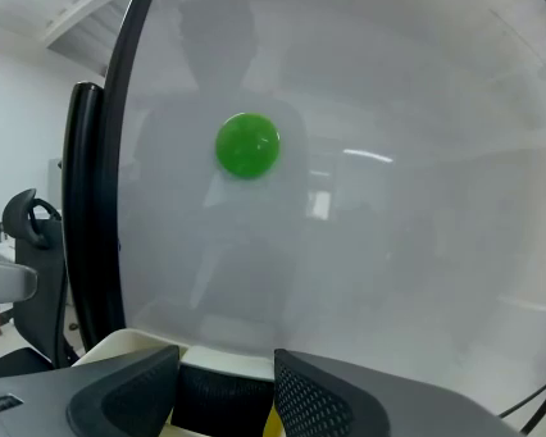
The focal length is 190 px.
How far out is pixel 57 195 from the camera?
122.5 cm

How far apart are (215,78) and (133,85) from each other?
0.050 m

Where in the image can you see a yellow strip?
(268, 432)

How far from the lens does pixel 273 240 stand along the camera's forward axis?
0.311 feet

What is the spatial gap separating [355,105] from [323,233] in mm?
66

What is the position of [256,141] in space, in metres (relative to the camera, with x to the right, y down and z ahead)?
(-0.006, -0.035, 0.088)

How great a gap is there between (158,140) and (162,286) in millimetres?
81

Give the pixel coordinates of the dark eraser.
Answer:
(223,404)

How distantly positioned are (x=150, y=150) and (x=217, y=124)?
38 millimetres

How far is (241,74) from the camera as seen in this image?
0.291 feet

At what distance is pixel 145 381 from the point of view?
5.2cm

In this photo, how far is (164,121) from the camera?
0.289ft

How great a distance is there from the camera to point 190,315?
0.315 feet

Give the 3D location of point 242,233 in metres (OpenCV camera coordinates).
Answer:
(-0.014, 0.007, 0.094)

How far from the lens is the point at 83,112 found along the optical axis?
0.077 metres

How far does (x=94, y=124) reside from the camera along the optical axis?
0.271 feet
